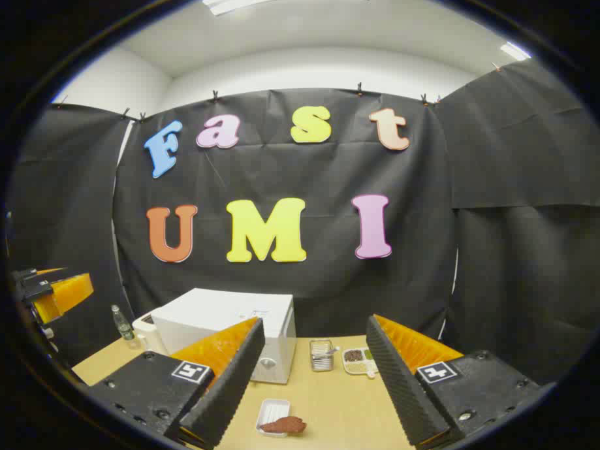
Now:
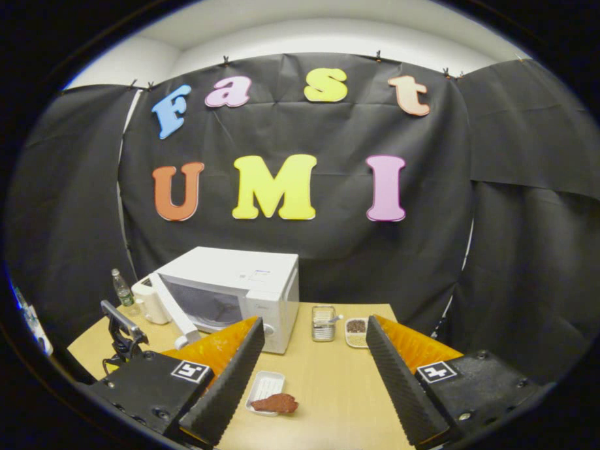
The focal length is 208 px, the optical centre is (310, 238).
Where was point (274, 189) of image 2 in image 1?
[266, 233]
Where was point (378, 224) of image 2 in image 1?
[366, 261]
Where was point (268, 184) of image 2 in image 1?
[260, 228]
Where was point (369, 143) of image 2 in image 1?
[354, 182]
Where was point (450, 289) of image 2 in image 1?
[442, 313]
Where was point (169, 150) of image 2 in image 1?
[162, 190]
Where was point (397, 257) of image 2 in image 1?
[388, 289]
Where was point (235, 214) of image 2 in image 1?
[229, 257]
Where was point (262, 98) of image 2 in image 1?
[251, 139]
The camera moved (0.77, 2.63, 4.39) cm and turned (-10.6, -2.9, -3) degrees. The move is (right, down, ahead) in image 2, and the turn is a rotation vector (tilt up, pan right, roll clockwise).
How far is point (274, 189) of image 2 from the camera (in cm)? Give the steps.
In image 1: (266, 233)
Lens distortion: too large to triangulate
Depth ≈ 83.6 cm
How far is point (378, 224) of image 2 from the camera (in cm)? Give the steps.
In image 1: (366, 261)
Lens distortion: small
Without the rotation = (366, 261) rotated by (10.6, 2.9, 3) degrees = (377, 226)
Parallax in y = 226 - 224 = 2 px, too small to triangulate
Depth ≈ 80.9 cm
